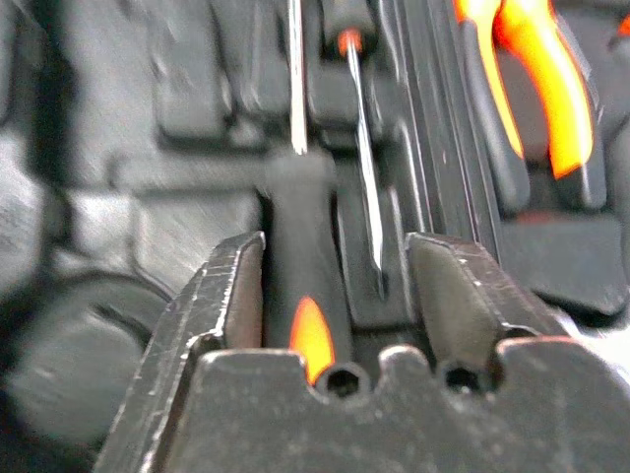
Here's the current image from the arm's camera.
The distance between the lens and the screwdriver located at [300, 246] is 10.9 cm.
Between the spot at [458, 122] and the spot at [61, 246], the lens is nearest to the spot at [61, 246].
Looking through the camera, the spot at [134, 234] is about 10.6 cm away.
